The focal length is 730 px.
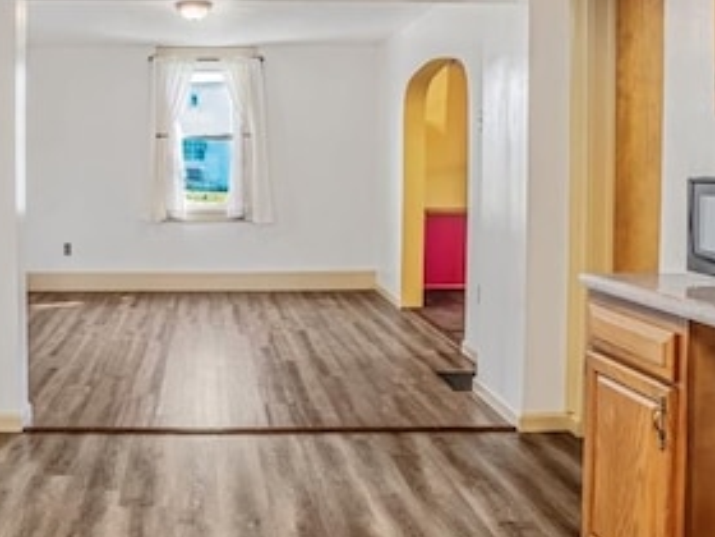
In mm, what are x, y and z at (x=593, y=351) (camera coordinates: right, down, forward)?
(668, 227, 2416)

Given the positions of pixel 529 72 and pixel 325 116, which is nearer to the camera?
pixel 529 72

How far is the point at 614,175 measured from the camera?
12.2ft

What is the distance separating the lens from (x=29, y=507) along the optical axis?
2652 mm

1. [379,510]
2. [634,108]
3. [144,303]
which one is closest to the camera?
[379,510]

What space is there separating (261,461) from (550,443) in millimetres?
1339

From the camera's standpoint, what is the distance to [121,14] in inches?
203

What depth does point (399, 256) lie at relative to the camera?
6.67m

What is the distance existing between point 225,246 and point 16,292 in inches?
155

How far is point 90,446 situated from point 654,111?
289cm

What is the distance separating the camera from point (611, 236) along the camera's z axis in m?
3.74

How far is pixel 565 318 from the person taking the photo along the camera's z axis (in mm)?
3814

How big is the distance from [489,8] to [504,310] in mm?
1658

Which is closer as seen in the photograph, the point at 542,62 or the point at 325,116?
the point at 542,62

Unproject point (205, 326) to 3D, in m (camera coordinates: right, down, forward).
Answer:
(-1.21, 0.44, 5.76)

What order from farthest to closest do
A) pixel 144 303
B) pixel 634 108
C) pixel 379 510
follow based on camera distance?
pixel 144 303 → pixel 634 108 → pixel 379 510

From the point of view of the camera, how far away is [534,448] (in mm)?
3623

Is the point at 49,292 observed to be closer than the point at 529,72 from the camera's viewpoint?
No

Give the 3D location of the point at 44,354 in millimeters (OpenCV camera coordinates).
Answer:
(-2093, 579, 4711)

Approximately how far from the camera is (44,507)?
8.73ft

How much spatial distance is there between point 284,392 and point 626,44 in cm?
243

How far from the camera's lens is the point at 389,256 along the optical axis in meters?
7.04

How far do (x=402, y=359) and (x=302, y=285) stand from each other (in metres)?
2.51
